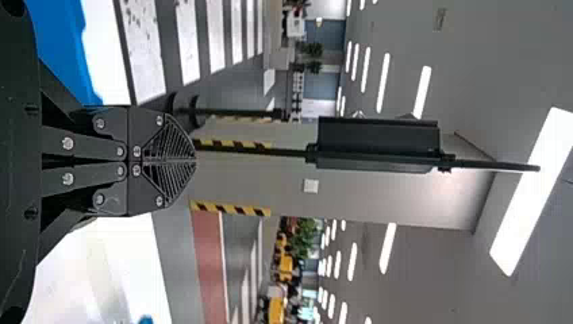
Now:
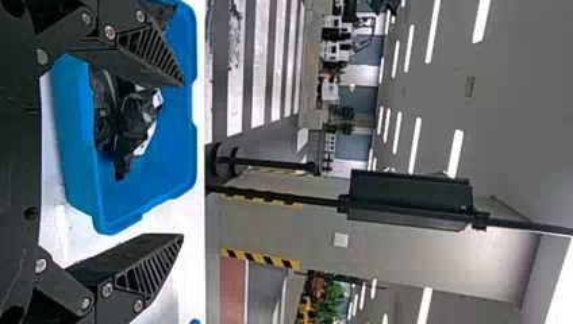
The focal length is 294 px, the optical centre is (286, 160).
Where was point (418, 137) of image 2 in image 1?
[386, 74]
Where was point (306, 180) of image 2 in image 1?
[273, 128]
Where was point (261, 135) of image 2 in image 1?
[223, 80]
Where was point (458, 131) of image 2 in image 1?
[426, 68]
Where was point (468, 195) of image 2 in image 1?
[435, 137]
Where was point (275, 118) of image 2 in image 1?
[237, 59]
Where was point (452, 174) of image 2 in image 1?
[418, 112]
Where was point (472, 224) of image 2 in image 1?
[438, 167]
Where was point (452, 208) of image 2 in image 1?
[419, 152]
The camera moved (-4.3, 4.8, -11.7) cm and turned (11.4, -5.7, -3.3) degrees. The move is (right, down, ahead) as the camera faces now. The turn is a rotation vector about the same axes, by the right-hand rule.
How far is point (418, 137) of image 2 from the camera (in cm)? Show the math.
In image 1: (386, 74)
Lens distortion: small
Corrected for the turn = (386, 74) rotated by (-11.4, 5.7, 3.3) degrees = (419, 139)
Shift in y = 139 − 137 = 2 px, too small to triangulate
Depth by eye ≈ 628.8 cm
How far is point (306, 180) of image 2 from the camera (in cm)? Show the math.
In image 1: (273, 128)
Lens distortion: small
Corrected for the turn = (273, 128) rotated by (-11.4, 5.7, 3.3) degrees = (303, 187)
Shift in y = 187 − 180 = 7 px, too small to triangulate
Depth by eye ≈ 321.3 cm
